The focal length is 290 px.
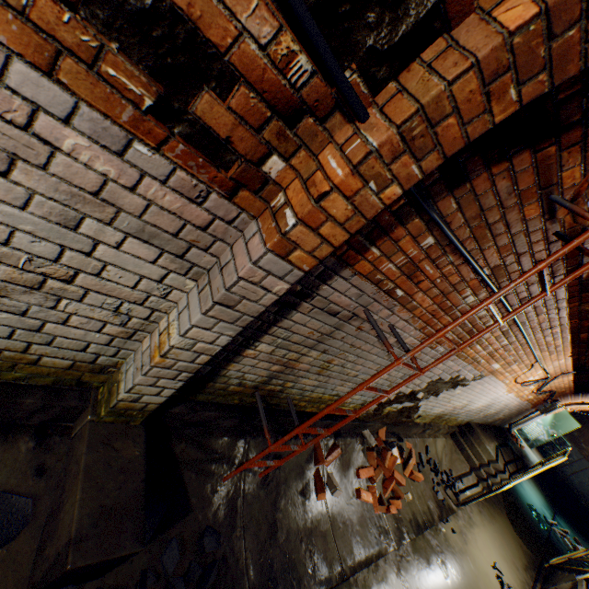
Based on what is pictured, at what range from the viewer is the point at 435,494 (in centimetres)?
560

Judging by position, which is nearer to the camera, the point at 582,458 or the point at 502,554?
the point at 502,554

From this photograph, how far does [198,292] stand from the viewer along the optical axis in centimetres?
148

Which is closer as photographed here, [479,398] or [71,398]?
[71,398]

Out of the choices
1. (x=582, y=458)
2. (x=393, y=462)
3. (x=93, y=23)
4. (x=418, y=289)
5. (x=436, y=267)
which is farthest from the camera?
(x=582, y=458)

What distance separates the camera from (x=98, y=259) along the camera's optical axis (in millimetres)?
1268

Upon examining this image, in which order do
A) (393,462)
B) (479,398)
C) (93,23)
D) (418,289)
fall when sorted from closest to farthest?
(93,23)
(418,289)
(393,462)
(479,398)

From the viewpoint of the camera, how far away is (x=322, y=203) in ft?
3.69

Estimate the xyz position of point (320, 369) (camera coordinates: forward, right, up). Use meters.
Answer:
(2.73, 0.24, -0.69)

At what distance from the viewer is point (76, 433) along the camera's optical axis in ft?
5.97

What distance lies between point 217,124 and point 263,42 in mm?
270

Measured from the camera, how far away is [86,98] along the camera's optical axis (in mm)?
878

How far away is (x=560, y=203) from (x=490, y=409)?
25.4ft

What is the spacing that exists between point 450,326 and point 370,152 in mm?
1218

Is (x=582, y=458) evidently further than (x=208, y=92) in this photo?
Yes

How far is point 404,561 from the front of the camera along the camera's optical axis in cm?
399

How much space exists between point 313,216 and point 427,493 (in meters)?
6.23

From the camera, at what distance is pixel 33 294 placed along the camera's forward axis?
129 centimetres

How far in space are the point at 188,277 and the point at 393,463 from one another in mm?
4743

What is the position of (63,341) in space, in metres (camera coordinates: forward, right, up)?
(1.53, -1.21, -0.25)

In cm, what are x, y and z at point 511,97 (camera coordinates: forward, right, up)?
(95, 70, 64)

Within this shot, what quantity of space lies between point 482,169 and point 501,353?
3541 mm

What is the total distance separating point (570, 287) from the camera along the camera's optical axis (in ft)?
8.79
